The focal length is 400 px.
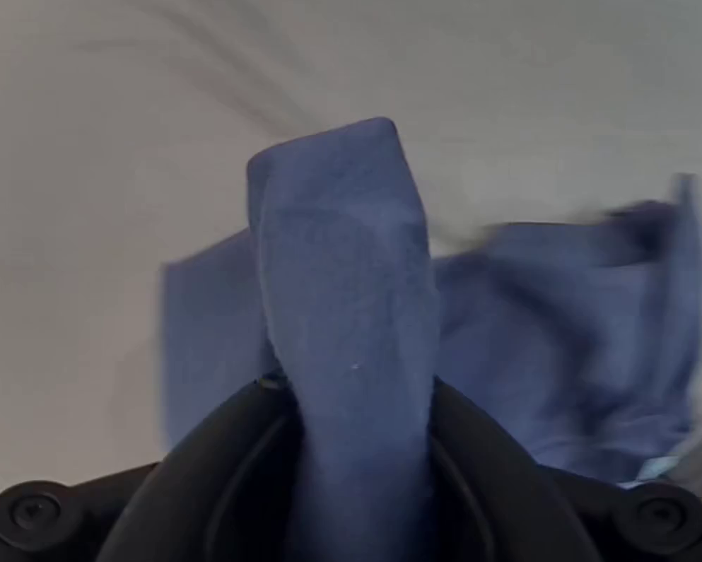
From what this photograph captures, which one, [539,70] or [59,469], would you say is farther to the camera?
[539,70]

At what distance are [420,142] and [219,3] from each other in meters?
0.194

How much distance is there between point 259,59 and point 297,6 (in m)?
0.060

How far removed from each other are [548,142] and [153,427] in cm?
29.5

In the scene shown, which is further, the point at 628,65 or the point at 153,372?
the point at 628,65

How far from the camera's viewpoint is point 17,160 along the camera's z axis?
0.714 ft

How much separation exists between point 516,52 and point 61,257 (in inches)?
13.64

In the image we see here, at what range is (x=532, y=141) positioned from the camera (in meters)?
0.235

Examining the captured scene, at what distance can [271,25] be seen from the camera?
0.796 feet

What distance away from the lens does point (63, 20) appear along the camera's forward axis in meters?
0.240

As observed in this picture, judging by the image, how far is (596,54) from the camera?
25.2 cm

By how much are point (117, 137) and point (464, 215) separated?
227 mm

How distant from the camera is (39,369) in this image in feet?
0.651

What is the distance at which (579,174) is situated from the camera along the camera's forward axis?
233 millimetres

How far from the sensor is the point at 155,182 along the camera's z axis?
22.0 cm

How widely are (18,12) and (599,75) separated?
547 mm

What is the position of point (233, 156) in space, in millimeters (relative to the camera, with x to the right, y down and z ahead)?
(-71, -72, 225)

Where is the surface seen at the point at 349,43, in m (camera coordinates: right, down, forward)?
(-0.001, -0.162, 0.242)

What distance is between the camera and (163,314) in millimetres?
209

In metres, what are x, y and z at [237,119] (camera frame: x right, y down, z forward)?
(-0.072, -0.098, 0.229)

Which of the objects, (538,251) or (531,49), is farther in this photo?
(531,49)
